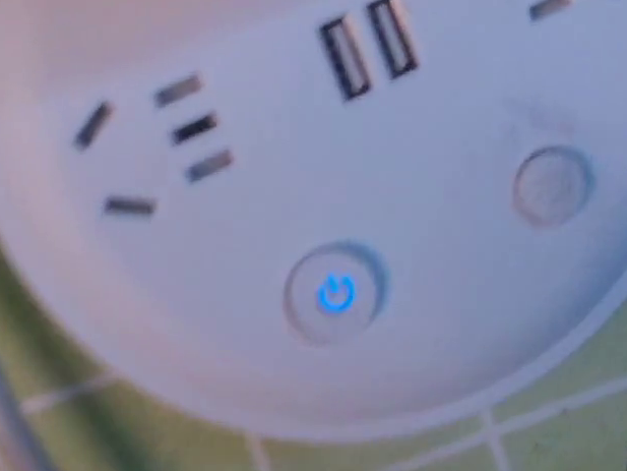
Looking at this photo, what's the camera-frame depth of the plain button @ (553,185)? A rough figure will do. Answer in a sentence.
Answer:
From the viewpoint of this photo, the plain button @ (553,185) is 170mm away.
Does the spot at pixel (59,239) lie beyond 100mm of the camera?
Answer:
Yes
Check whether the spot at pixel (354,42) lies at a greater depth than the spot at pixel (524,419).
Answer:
No
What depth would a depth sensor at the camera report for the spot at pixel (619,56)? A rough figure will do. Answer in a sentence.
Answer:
The z-distance from the camera to the spot at pixel (619,56) is 170mm.
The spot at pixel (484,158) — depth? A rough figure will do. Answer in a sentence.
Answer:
The spot at pixel (484,158) has a depth from the camera of 168mm.
